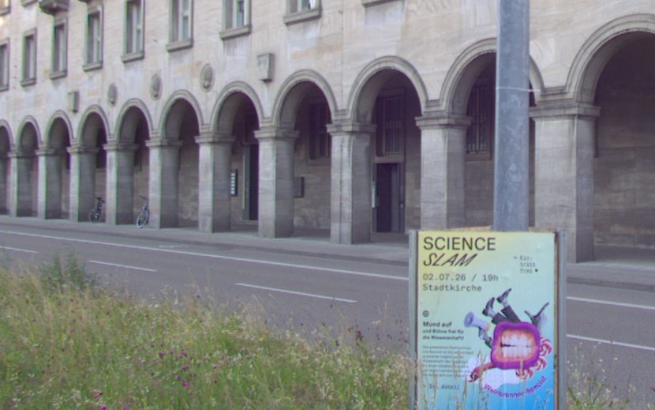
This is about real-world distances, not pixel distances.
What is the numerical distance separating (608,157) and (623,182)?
0.76 m

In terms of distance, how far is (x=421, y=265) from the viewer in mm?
17307

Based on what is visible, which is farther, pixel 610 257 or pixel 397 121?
pixel 397 121

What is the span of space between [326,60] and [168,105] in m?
9.16

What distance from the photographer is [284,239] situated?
25.0 m

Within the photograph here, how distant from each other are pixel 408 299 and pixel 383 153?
1464 cm

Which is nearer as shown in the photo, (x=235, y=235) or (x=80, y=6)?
(x=235, y=235)

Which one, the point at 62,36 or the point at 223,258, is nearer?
the point at 223,258

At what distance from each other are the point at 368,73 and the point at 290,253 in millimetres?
5069

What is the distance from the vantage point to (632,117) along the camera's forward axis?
18.7m

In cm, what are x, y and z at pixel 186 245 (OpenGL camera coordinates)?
(-418, -117, -2538)

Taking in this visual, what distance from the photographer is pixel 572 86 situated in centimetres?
1606

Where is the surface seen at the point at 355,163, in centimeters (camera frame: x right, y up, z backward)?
(81, 111, -2201)

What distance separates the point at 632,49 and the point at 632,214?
4.03 meters

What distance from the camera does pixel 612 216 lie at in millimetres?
19130

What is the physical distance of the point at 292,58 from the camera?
24005mm

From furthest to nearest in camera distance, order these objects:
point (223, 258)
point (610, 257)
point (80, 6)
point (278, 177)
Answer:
point (80, 6)
point (278, 177)
point (223, 258)
point (610, 257)

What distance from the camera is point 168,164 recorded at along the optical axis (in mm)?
30648

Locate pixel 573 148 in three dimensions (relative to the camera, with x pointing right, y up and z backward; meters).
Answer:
(5.20, 1.16, -16.12)

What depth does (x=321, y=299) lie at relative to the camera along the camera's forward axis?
1185cm

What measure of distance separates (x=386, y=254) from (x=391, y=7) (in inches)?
249

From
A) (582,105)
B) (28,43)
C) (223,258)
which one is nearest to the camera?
(582,105)

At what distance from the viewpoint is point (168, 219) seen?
30769 mm
